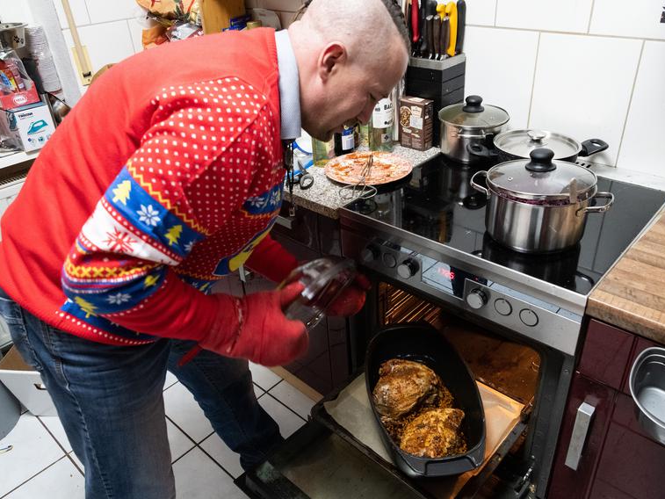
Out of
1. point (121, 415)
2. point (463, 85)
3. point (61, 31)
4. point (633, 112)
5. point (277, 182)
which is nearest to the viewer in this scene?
point (277, 182)

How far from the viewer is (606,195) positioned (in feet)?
3.35

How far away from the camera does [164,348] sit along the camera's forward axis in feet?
3.54

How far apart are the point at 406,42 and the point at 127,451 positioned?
36.8 inches

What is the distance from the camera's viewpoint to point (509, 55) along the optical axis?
1439 millimetres

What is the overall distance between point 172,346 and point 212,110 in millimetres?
726

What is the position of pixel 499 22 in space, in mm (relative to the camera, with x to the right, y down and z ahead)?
(463, -630, 1417)

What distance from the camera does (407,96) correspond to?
5.16 feet

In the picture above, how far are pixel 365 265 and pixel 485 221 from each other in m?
0.31

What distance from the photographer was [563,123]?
1.42m

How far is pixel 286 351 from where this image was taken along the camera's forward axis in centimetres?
89

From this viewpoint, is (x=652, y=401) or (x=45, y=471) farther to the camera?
(x=45, y=471)

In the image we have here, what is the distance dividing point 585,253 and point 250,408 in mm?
976

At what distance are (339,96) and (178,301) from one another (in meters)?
0.40

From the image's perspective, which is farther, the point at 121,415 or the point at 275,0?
the point at 275,0

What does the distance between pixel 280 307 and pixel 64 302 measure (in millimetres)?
370

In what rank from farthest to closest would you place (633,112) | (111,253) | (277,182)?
(633,112) > (277,182) > (111,253)

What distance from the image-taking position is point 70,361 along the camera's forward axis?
95cm

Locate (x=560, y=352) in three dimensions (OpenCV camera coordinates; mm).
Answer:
(443, 201, 993)

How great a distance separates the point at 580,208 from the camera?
0.99 metres

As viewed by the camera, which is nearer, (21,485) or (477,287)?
(477,287)

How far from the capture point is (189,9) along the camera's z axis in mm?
1854

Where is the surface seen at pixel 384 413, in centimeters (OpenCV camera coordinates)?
(12, 38, 121)
